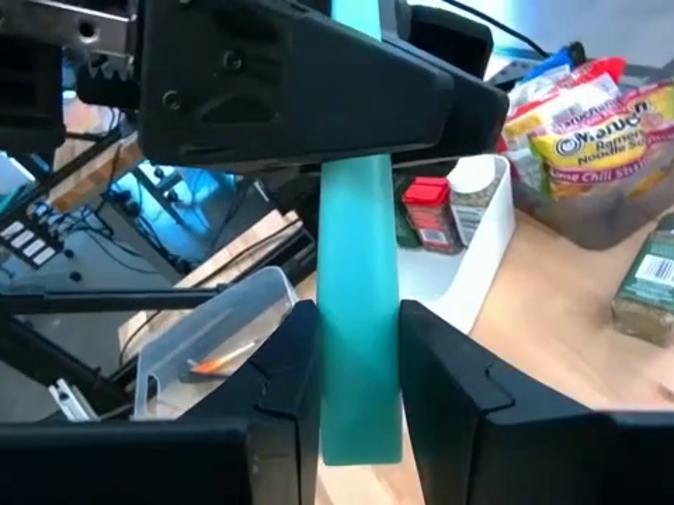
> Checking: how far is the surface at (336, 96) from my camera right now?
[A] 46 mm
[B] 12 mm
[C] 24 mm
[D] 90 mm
[D] 90 mm
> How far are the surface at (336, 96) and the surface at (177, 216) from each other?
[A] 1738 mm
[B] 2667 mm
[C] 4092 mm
[B] 2667 mm
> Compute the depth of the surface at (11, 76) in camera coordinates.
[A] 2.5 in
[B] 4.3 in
[B] 4.3 in
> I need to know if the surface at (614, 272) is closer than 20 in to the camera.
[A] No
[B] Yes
[B] Yes
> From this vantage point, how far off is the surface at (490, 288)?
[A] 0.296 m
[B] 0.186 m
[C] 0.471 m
[C] 0.471 m
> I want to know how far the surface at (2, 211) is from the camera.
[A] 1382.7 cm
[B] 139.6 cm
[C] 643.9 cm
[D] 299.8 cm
[B] 139.6 cm
